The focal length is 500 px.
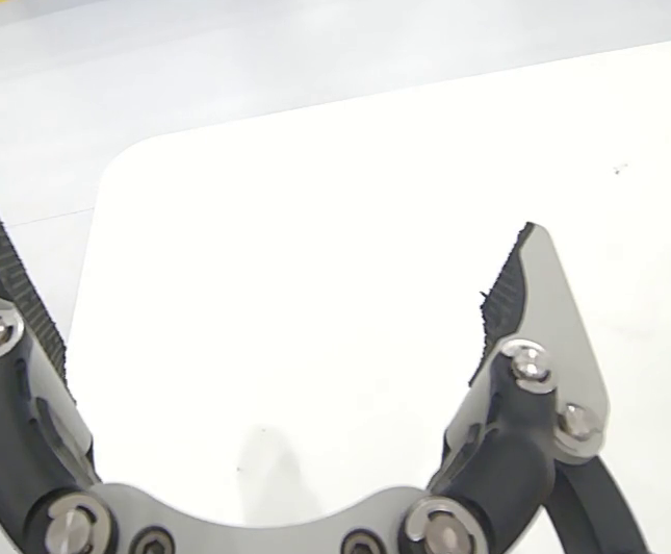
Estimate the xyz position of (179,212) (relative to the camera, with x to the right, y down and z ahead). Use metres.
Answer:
(-0.118, -0.047, 0.365)

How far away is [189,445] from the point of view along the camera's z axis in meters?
0.27

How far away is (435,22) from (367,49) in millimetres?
287

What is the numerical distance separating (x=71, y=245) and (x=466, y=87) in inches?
47.30

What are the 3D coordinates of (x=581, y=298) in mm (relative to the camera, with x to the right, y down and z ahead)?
(140, 11, 312)

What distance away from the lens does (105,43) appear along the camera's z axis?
1.88 metres

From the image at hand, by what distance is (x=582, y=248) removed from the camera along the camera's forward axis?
1.089 ft

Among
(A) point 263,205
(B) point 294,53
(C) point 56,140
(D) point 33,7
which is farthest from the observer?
(D) point 33,7

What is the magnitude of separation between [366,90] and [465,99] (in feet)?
4.10

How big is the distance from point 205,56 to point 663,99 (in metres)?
1.70

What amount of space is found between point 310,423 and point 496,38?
5.815ft

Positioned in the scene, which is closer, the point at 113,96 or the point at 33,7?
the point at 113,96

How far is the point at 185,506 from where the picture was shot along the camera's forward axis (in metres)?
0.25

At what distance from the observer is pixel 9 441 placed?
0.07 m

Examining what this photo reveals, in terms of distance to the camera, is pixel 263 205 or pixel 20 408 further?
pixel 263 205

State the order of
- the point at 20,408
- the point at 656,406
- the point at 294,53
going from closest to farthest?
the point at 20,408 < the point at 656,406 < the point at 294,53

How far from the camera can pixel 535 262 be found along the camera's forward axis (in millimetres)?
114

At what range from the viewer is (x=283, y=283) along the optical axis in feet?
1.07

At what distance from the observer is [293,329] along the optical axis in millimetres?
307

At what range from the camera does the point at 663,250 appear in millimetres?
329

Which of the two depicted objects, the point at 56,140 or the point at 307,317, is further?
the point at 56,140

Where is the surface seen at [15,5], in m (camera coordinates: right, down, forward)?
(-1.642, -1.386, 2.167)

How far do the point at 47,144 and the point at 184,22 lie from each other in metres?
0.83
